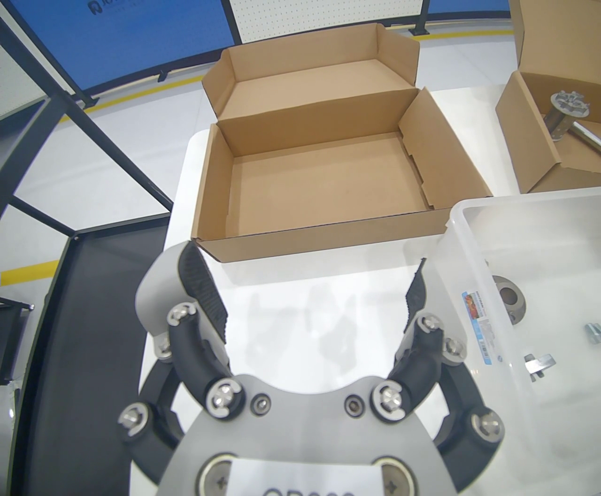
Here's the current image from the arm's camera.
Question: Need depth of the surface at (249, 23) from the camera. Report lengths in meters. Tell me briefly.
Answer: 1.397 meters from the camera.

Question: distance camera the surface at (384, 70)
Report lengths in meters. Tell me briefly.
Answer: 0.380 meters from the camera.

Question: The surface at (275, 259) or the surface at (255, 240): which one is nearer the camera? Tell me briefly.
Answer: The surface at (255, 240), it seems.

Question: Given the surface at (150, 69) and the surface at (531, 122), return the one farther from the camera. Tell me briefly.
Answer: Farther: the surface at (150, 69)

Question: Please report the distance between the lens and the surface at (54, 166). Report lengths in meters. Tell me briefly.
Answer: 1.329 meters, roughly.

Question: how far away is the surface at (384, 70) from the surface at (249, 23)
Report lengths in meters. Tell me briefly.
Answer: Close to 1.624 meters.

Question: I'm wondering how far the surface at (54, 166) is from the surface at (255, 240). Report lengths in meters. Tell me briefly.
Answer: Just about 1.919 meters.

